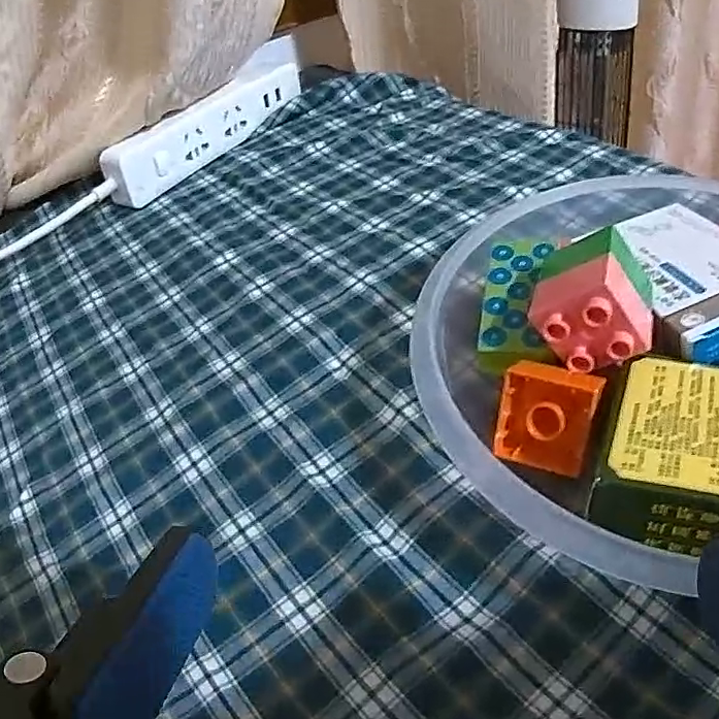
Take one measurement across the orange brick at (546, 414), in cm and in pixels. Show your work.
Actual size ≈ 3.7 cm
Endpoints: (535, 470), (557, 366)
Size in pixels = √((557 − 535)² + (470 − 366)²) = 106 px
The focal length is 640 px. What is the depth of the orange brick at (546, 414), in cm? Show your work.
Distance = focal length × actual size ÷ size in pixels = 640 × 3.7 ÷ 106 = 22.3 cm
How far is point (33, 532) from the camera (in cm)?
20.9
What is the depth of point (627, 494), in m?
0.171
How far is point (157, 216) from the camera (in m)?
0.390
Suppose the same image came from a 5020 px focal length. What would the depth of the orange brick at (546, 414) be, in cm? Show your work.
Distance = focal length × actual size ÷ size in pixels = 5020 × 3.7 ÷ 106 = 175.2 cm
